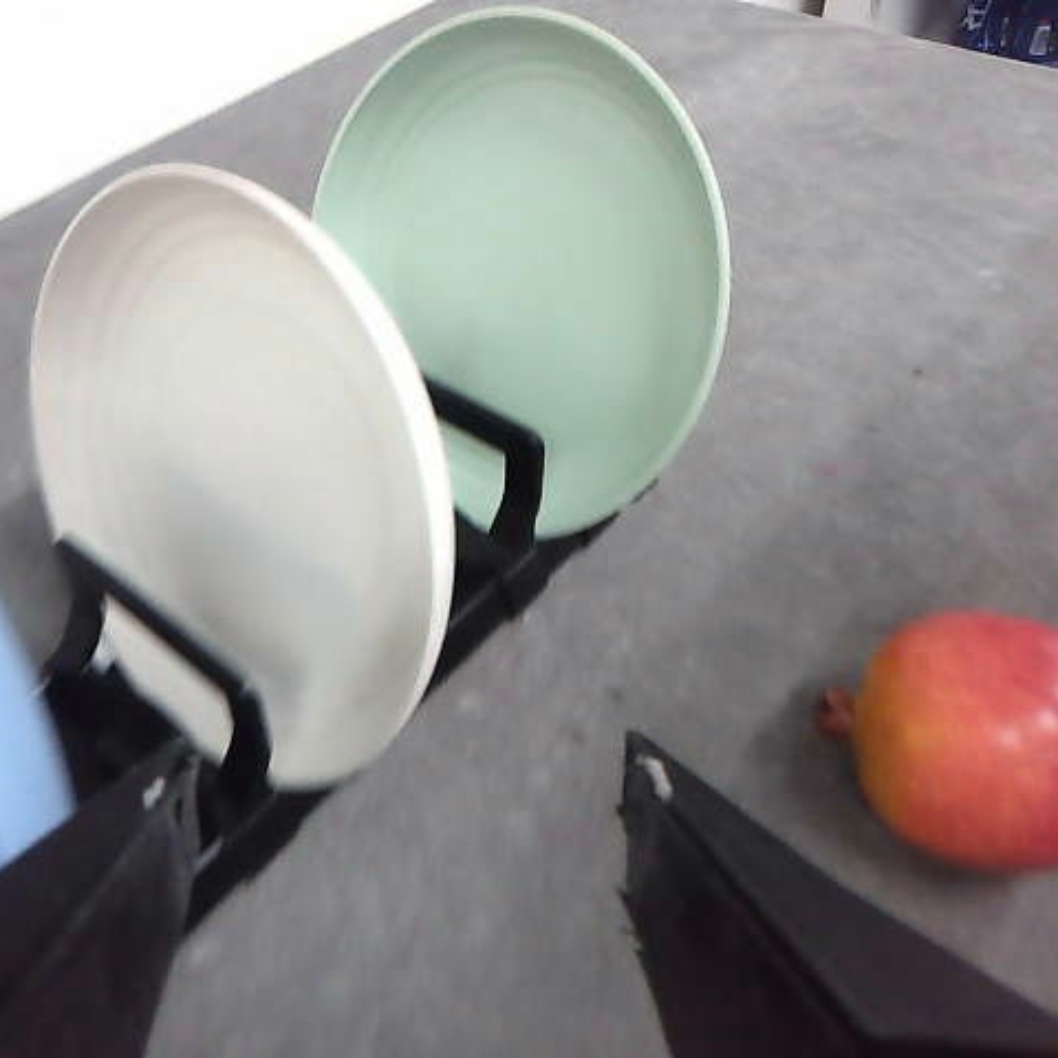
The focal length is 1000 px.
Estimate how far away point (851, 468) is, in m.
0.466
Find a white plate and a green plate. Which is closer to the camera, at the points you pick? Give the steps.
White plate: at (239, 450), depth ~ 35.7 cm
Green plate: at (519, 186), depth ~ 41.2 cm
Comparison: 35.7 < 41.2
Closer to the camera: white plate
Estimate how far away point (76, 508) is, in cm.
39.9
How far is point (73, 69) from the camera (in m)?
0.672
